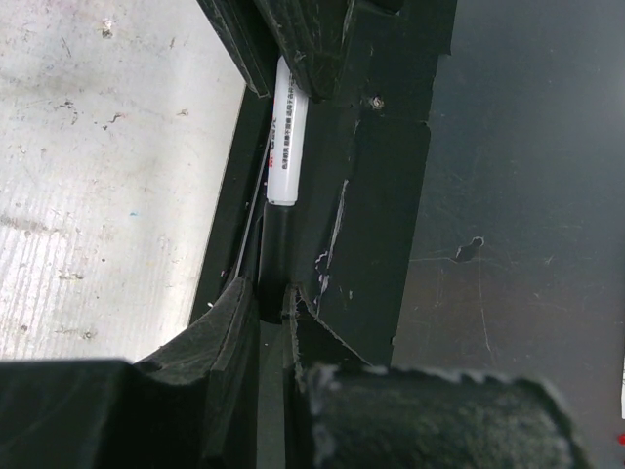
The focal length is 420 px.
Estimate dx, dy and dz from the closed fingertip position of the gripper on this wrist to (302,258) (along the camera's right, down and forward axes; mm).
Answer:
(7, -1, 164)

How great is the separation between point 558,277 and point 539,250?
0.035 meters

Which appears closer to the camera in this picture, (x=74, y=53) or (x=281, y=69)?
(x=281, y=69)

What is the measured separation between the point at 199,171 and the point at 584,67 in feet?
1.384

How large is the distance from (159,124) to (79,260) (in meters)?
0.103

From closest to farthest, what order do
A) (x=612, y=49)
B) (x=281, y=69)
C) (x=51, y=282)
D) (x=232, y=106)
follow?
(x=281, y=69) → (x=51, y=282) → (x=232, y=106) → (x=612, y=49)

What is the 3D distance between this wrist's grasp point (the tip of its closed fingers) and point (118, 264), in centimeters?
15.6

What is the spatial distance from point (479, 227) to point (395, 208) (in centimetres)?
8.9

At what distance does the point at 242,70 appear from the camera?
12.6cm

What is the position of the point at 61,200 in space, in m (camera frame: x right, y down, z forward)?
(-0.155, -0.021, 0.250)

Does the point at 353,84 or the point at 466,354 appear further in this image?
the point at 466,354

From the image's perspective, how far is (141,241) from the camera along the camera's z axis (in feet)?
0.878

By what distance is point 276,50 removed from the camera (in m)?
0.126

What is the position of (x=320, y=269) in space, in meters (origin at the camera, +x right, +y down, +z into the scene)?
(0.006, 0.026, 0.317)

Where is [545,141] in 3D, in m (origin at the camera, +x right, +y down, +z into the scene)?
(0.227, -0.091, 0.428)

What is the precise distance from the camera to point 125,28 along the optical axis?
274mm

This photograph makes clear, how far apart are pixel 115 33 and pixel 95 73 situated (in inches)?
1.24

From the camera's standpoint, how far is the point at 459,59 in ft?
1.280

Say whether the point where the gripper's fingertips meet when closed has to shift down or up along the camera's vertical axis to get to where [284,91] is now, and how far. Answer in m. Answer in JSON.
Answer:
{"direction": "up", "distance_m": 0.060}

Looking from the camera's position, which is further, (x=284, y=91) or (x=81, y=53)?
(x=81, y=53)

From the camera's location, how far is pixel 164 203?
0.276 meters

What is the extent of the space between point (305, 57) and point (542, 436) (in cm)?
10.1

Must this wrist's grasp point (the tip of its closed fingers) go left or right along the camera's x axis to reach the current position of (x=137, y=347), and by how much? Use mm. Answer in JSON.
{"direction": "left", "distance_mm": 97}

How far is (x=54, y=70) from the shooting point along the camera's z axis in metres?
0.254

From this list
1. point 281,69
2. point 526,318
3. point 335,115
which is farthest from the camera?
point 526,318

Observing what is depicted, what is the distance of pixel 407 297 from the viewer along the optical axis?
34.7 centimetres

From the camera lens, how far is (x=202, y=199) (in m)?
0.287
